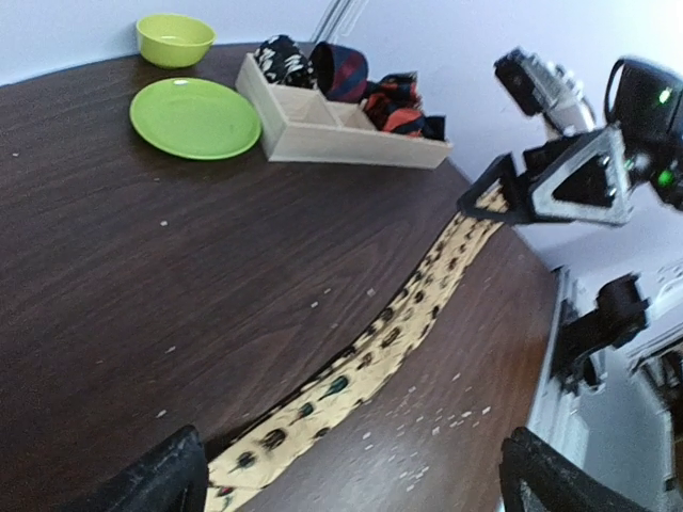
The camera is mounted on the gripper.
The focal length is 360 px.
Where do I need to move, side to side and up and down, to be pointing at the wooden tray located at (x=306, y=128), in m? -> Just 0.053 m to the left and 0.072 m up.
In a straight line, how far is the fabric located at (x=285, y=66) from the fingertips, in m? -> About 0.410 m from the fabric located at (x=285, y=66).
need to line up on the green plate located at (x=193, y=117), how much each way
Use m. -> Roughly 0.183 m to the left and 0.093 m up.
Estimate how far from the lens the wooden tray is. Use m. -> About 0.371 m from the camera.
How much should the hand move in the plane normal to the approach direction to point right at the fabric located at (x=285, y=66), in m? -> In the tool frame, pointing the fingers straight at the fabric located at (x=285, y=66) calls for a shift of 0.082 m to the left and 0.147 m up.
